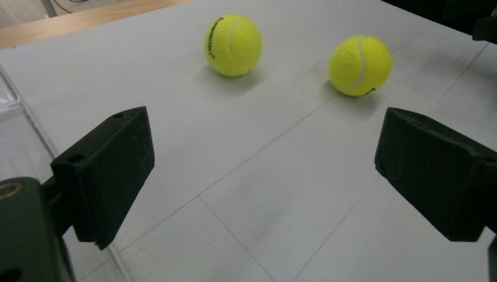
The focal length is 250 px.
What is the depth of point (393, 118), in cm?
8.4
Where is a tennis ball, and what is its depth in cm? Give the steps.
Location: (233, 38)
Edge pixels: (204, 45), (261, 45)
Span in the image = 261 − 204 = 57 px
Real span ≈ 6.2 cm
Depth = focal length × real span ÷ span in the image = 250 × 6.2 ÷ 57 = 27.2 cm
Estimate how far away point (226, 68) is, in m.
0.277
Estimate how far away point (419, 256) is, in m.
0.187
